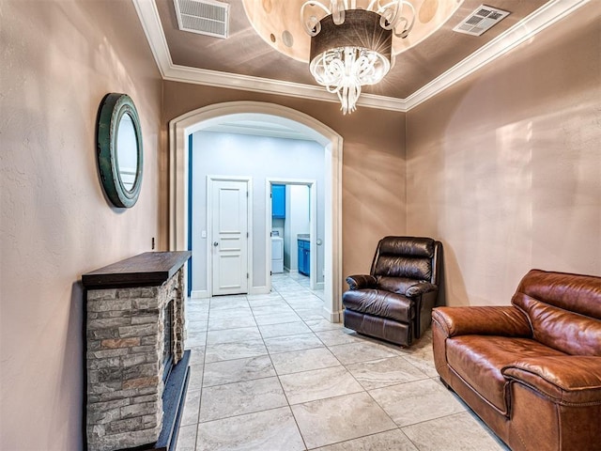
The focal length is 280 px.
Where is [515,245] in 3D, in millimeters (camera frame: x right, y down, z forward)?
(1998, 188, 2582)

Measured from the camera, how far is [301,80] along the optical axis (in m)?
3.42

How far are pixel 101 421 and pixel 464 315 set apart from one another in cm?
238

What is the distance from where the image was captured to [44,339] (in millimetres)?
1038

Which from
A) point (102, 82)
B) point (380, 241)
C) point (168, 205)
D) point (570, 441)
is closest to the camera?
point (570, 441)

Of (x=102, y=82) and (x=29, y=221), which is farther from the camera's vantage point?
(x=102, y=82)

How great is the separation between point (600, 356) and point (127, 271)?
2.70 m

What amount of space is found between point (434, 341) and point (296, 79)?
3185 millimetres

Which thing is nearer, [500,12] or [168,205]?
[500,12]

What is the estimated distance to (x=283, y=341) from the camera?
3127 mm

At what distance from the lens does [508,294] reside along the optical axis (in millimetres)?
2656

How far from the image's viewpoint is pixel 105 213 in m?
1.57

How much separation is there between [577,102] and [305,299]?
4130 mm

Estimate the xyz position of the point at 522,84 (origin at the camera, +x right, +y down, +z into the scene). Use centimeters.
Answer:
(201, -128, 252)

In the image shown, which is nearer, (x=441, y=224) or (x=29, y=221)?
(x=29, y=221)

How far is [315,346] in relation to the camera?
9.86 feet

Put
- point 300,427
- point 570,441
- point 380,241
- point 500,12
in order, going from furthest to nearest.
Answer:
point 380,241, point 500,12, point 300,427, point 570,441

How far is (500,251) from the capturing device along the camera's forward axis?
2.71 meters

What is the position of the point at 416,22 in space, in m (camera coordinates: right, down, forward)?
(1.13, -1.98, 2.71)

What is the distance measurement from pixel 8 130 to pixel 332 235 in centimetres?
322

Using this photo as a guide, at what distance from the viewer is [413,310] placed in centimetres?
282

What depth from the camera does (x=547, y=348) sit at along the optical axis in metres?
1.94

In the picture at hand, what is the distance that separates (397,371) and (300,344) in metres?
1.04
